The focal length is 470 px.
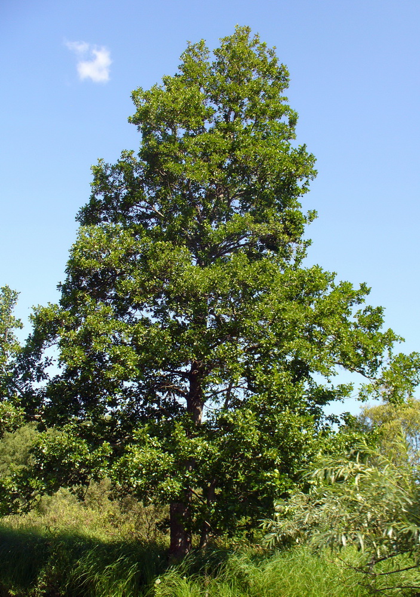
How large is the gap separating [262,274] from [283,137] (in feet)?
19.0

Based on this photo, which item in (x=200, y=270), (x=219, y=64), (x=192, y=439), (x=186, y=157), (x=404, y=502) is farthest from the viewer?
(x=219, y=64)

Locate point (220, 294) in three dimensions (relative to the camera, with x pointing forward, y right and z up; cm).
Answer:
(1212, 26, 12)

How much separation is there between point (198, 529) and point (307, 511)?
19.7 feet

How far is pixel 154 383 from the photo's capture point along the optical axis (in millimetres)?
12664

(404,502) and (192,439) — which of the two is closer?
(404,502)

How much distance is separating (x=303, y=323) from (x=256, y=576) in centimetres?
552

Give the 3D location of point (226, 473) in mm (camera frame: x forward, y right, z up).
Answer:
(10758, 370, -4018)

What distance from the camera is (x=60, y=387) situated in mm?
11992

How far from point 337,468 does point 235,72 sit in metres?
14.8

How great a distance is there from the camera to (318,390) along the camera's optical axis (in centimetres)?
1116

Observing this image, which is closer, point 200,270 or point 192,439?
point 192,439

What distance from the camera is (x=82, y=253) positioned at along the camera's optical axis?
40.8 ft

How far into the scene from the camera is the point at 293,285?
1230cm

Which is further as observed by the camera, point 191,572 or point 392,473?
point 191,572

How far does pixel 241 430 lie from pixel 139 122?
10.9 meters

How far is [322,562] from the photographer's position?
9.70m

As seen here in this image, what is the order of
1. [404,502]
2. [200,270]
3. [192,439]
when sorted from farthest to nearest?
[200,270] → [192,439] → [404,502]

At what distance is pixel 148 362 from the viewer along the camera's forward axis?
37.5 ft

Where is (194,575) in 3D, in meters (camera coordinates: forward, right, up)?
(10.27, -0.34, -6.06)

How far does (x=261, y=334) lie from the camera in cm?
1132

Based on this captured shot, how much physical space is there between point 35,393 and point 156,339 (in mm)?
3809

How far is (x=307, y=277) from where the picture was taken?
12.4m
